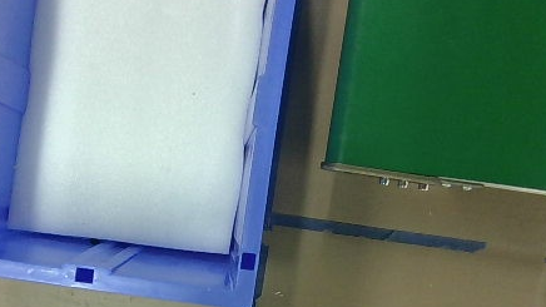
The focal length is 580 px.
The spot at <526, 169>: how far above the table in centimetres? 7.0
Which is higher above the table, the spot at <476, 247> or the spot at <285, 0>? spot at <285, 0>
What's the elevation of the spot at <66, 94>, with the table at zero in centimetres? 3.1
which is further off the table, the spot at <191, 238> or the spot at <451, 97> spot at <451, 97>
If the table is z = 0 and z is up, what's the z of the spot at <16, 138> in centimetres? 3.7
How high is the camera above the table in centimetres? 47.9
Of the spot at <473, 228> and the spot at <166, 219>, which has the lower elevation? spot at <473, 228>
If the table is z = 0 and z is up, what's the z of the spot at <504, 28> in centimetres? 6.9
